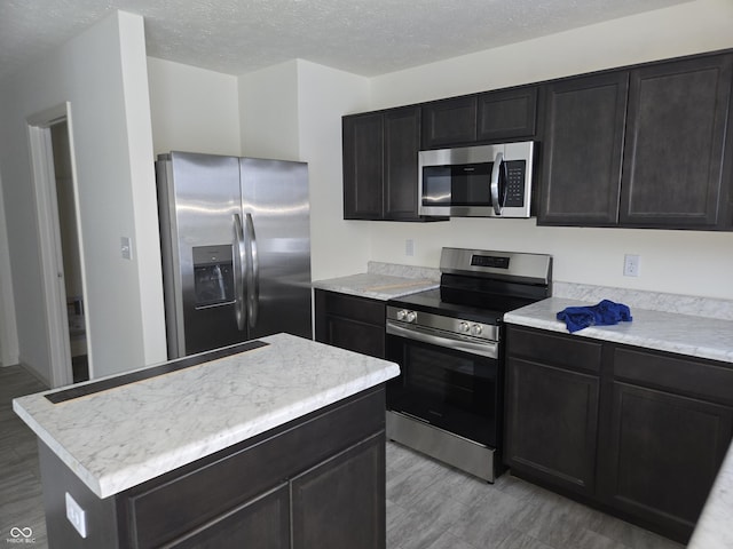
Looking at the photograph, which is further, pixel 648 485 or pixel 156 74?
pixel 156 74

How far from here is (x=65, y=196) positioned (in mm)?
4625

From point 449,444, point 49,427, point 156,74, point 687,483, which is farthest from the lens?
point 156,74

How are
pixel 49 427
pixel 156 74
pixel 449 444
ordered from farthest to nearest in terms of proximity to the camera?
pixel 156 74, pixel 449 444, pixel 49 427

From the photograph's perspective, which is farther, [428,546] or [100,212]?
[100,212]

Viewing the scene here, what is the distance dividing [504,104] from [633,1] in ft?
2.48

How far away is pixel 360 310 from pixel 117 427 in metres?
2.16

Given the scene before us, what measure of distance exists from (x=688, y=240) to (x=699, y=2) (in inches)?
46.3

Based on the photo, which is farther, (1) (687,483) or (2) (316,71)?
(2) (316,71)

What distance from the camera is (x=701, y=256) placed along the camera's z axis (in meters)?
2.46

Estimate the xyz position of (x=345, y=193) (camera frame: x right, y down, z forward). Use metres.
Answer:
(-0.17, -0.63, 3.78)

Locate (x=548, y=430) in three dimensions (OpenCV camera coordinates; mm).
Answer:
(930, 801, 2471)

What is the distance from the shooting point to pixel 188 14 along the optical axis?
2551 millimetres

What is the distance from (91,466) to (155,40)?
2.76 m

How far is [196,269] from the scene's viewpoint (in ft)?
9.00

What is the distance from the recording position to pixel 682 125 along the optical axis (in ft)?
7.18

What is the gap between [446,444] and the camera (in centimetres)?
283

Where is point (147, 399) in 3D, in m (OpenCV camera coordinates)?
(-0.64, 0.36, 1.40)

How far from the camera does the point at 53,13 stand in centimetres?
250

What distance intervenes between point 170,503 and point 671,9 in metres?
3.07

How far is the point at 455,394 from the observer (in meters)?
2.77

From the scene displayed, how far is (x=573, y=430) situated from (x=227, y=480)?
1.81m

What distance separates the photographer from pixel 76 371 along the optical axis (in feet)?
14.4
